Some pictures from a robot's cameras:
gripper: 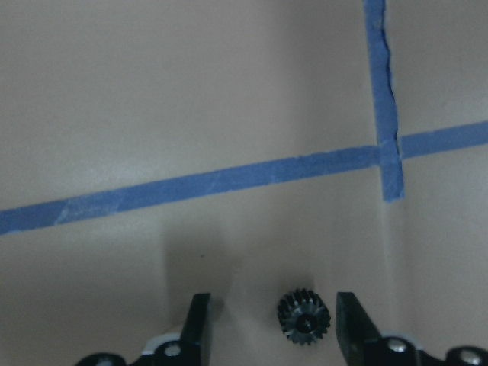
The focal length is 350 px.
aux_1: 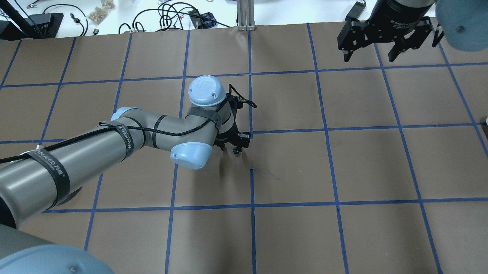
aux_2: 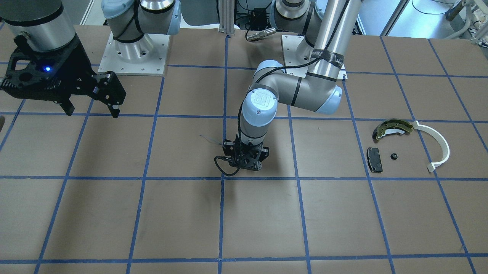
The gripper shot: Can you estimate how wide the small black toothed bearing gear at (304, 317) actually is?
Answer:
0.021 metres
